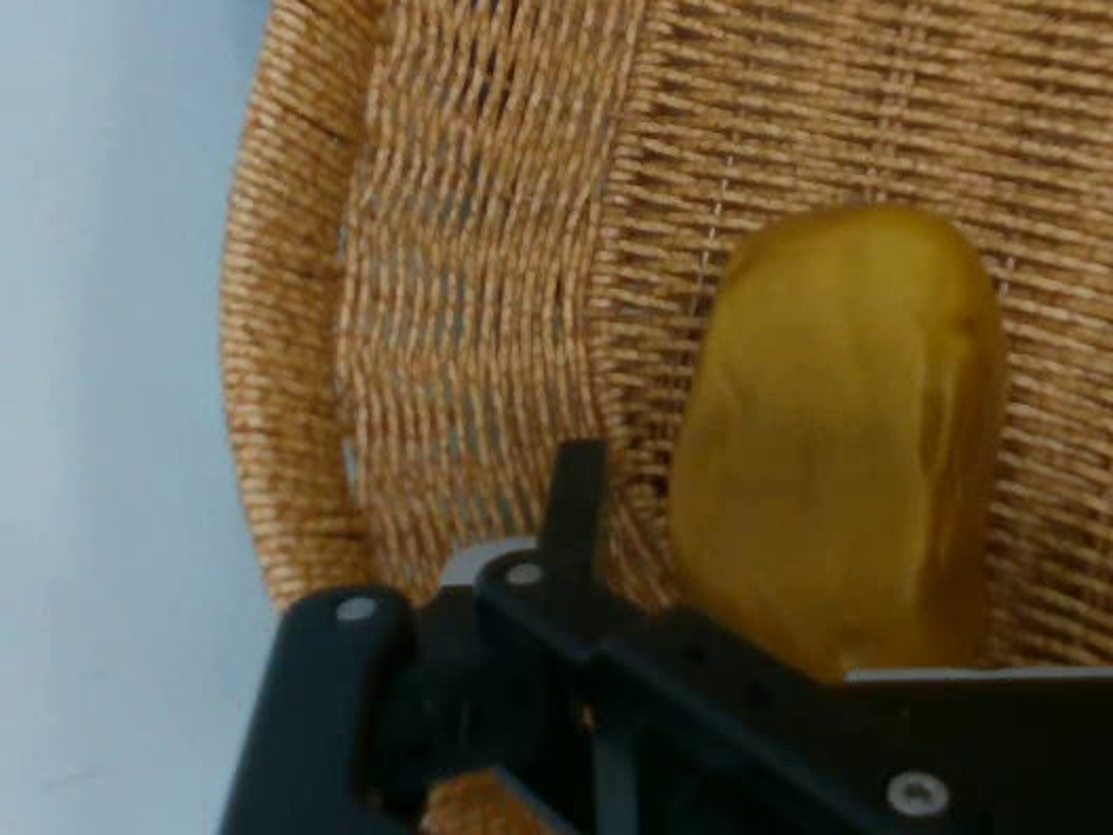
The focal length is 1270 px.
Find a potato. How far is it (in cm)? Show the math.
Position in the image: (844, 435)
Edges: (682, 427), (993, 454)
Size in pixels = sqrt((993 - 682)^2 + (454 - 427)^2) = 312 px
True size: about 5.5 cm
Depth = focal length * true size / size in pixels = 1270 * 5.5 / 312 = 22.4 cm
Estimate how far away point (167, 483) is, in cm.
34.6
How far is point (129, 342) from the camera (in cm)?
35.6
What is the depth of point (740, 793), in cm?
10.5
